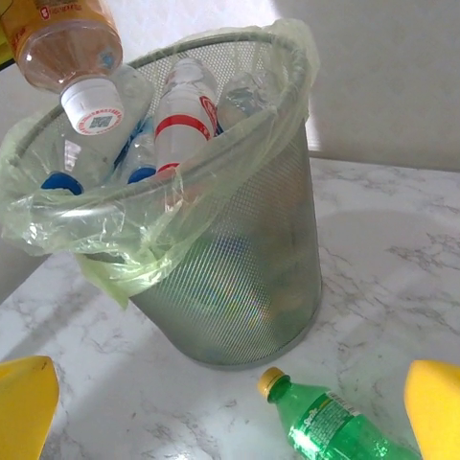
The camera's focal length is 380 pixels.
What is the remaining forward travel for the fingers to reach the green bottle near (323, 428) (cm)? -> 14.2 centimetres
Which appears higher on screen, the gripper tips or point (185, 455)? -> the gripper tips
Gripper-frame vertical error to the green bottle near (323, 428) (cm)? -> 20.1 centimetres down
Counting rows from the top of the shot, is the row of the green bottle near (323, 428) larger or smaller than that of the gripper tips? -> larger
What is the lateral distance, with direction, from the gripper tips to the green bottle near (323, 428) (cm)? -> 7.5 centimetres to the right
